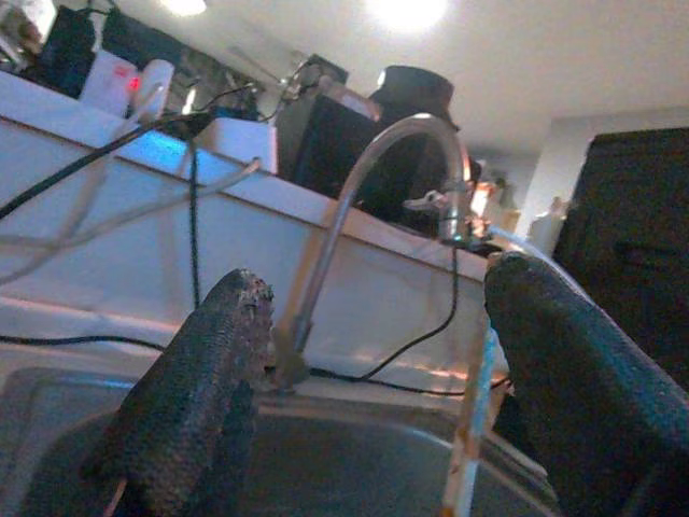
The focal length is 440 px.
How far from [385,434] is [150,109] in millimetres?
451

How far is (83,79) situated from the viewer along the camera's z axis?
0.44m

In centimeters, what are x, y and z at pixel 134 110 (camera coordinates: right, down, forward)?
(-21.2, -15.1, 42.9)

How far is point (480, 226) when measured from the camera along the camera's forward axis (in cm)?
37.2

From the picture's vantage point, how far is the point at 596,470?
6.3 cm

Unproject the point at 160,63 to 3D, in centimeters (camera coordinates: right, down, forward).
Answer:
(-18.7, -19.9, 43.1)

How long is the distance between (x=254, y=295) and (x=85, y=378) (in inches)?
14.81

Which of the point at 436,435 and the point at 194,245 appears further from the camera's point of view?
the point at 436,435

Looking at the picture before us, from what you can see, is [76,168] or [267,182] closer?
[76,168]

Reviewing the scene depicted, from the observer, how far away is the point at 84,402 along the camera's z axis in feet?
1.18

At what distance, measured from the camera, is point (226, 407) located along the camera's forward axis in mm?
69

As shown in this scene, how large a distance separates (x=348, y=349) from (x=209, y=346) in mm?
560

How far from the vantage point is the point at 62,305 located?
1.425 ft

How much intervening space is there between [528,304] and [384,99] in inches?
27.07

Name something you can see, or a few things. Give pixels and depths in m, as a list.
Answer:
- curved faucet (343, 209): 0.500 m

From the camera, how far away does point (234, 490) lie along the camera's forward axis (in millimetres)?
71

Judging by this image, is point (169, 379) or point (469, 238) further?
point (469, 238)

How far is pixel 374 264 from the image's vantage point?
1.976 feet
